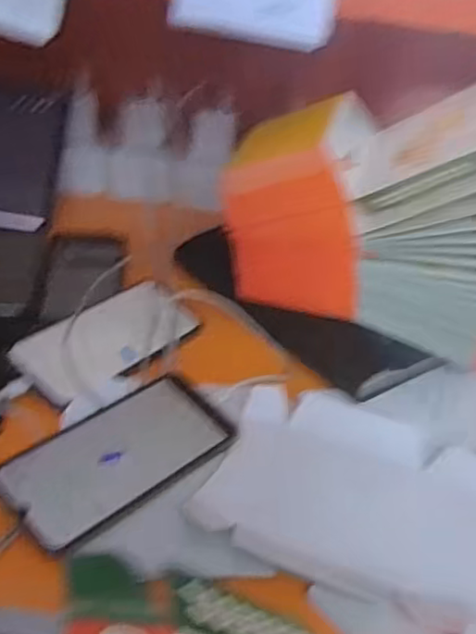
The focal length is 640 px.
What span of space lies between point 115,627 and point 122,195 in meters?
0.649

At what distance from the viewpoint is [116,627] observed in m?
0.178

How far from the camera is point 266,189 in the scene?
1.713 ft

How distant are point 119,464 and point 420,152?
0.317 m

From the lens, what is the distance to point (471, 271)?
0.519 metres

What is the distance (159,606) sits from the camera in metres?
0.196

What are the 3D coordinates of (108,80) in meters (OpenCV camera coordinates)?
(-0.143, -0.255, 0.742)

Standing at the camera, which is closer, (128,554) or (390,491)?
(128,554)

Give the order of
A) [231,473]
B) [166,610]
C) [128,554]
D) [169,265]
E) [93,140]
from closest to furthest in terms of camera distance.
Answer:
1. [166,610]
2. [128,554]
3. [231,473]
4. [169,265]
5. [93,140]

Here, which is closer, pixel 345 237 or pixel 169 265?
pixel 345 237

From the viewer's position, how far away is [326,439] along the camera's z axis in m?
0.482

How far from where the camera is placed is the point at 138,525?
39.5cm

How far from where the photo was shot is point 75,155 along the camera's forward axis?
2.460 ft

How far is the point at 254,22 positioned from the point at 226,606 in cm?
39.7

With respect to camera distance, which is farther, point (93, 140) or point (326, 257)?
point (93, 140)

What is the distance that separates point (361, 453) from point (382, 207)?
190mm

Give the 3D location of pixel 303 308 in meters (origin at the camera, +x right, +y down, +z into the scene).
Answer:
(0.056, -0.005, 0.570)

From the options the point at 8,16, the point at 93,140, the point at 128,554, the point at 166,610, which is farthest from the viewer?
the point at 93,140

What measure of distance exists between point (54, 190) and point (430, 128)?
1.369ft

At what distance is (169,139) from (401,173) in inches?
13.83

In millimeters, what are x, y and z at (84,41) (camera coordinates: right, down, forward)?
(-164, -288, 722)

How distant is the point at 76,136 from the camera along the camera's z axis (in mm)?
747

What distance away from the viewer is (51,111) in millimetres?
729
